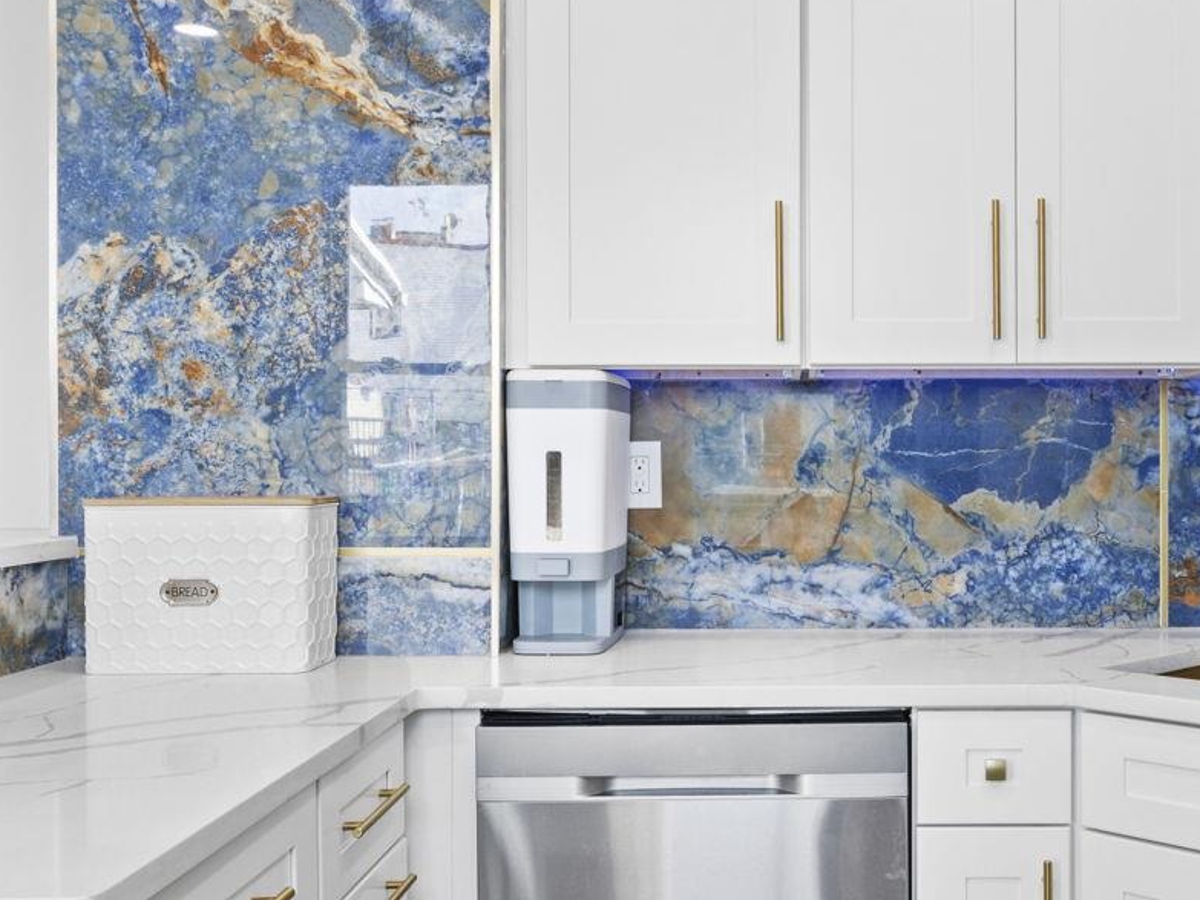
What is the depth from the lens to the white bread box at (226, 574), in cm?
223.2
